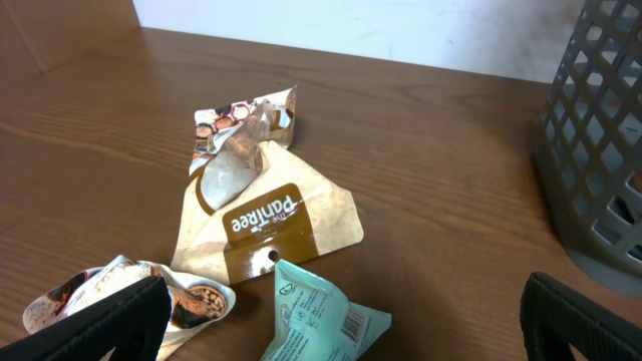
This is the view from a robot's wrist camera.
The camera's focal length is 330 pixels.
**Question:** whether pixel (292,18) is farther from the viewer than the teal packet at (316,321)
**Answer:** Yes

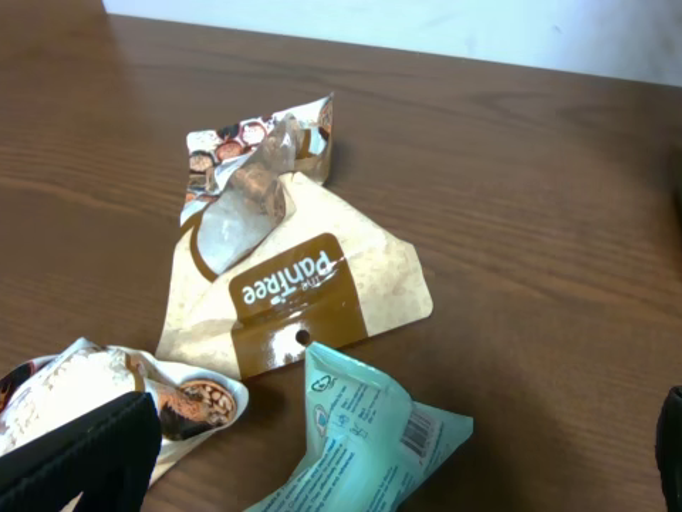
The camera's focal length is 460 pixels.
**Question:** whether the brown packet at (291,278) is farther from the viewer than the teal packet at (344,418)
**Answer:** Yes

